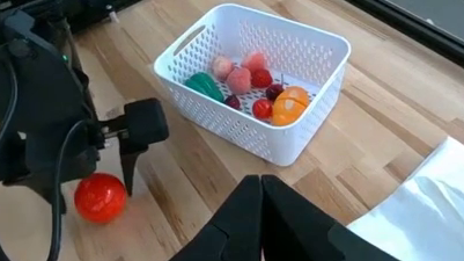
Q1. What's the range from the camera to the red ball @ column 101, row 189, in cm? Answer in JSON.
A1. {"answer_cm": 39.0}

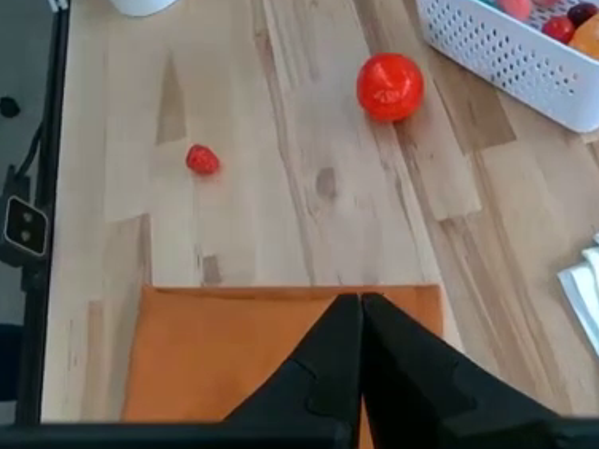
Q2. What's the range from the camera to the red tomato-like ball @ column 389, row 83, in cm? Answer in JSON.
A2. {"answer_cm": 40.5}

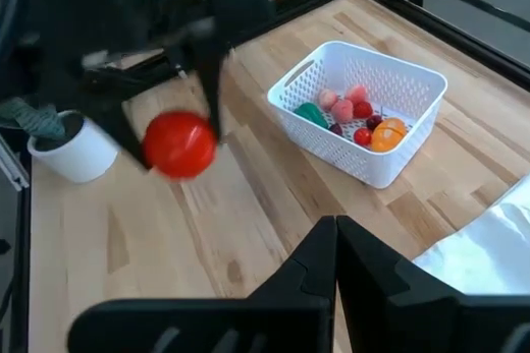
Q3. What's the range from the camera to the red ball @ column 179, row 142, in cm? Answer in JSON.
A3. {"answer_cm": 23.4}

